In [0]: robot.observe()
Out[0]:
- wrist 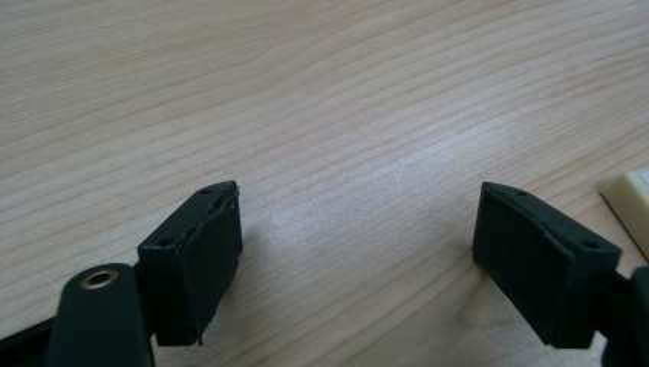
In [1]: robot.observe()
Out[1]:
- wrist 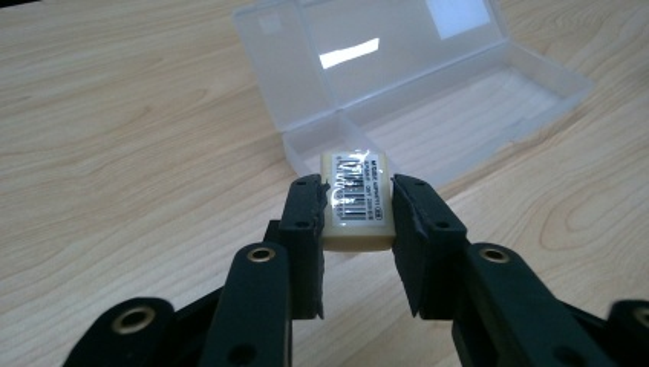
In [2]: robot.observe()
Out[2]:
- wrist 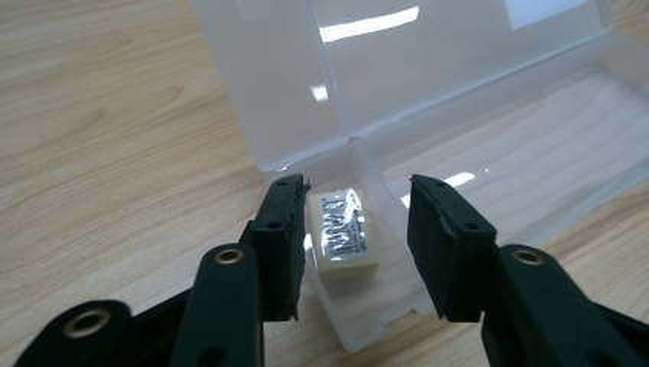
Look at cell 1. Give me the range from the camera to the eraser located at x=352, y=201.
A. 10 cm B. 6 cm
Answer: A.
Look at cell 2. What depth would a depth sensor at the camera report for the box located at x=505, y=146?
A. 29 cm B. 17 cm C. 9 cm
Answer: B.
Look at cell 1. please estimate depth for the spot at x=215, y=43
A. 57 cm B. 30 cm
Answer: B.
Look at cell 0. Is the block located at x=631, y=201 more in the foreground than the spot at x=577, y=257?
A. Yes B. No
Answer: B.
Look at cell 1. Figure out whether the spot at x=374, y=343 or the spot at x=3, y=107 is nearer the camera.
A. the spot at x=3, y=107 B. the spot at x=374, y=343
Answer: B.
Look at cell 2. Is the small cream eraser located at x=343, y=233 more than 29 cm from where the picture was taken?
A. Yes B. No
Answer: B.
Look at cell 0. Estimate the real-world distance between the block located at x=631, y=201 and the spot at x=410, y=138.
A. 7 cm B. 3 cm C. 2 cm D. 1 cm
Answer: A.
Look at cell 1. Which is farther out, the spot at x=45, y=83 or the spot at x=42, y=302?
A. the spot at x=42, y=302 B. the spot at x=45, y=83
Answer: B.
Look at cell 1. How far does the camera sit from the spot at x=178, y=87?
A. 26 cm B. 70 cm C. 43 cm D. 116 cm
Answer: A.
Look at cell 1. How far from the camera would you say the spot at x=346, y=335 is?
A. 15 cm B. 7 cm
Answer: A.
